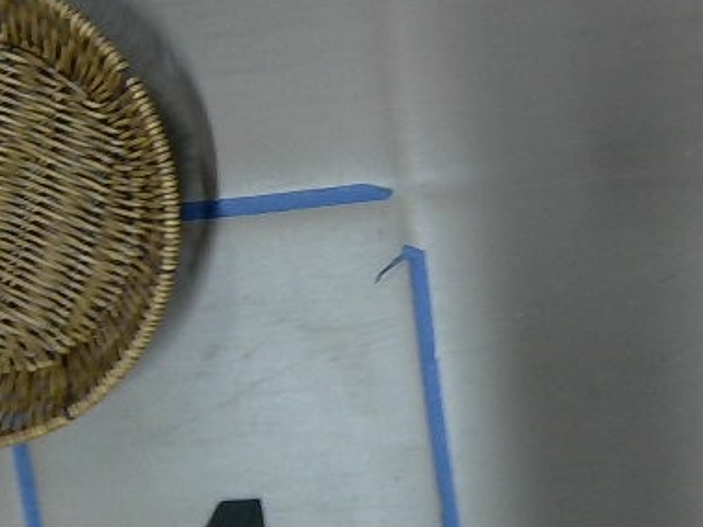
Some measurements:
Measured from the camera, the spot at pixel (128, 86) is 42.4 cm away.
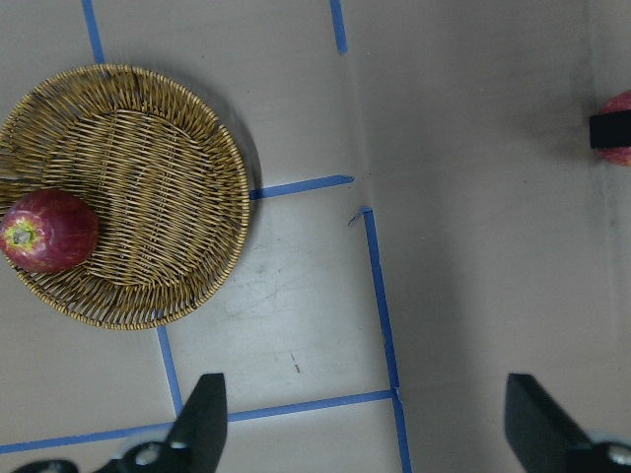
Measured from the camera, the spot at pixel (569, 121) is 44.8 cm away.
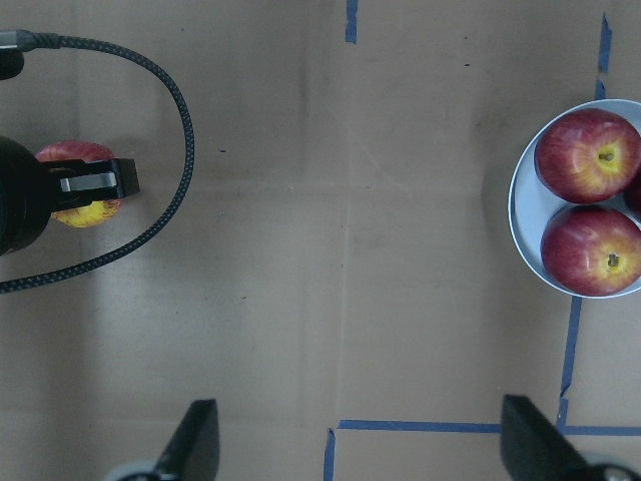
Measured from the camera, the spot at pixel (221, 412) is 46.5 cm away.
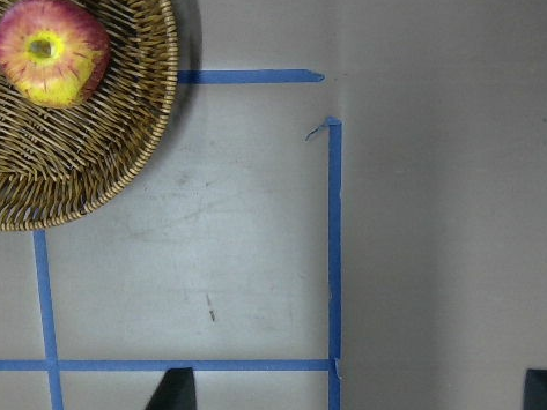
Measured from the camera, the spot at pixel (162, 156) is 42.4 cm away.
